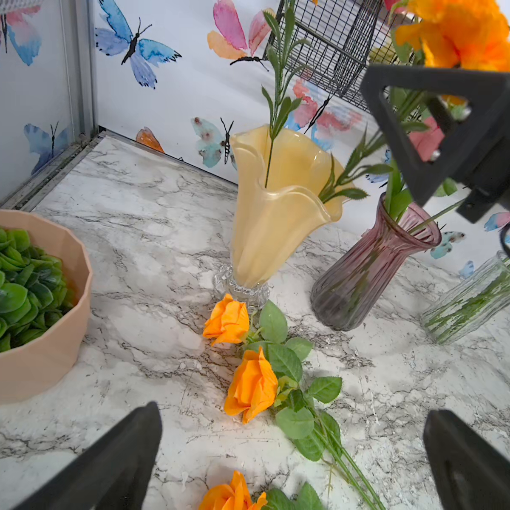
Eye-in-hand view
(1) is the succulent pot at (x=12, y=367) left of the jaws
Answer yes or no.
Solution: yes
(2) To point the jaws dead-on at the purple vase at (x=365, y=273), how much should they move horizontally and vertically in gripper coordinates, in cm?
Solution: 10.7 centimetres to the right, then 11.7 centimetres down
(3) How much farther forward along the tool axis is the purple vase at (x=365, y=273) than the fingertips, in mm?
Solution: about 300 millimetres
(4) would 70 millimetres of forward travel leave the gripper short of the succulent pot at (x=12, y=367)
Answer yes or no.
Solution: yes
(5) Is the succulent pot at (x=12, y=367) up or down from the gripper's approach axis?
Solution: down
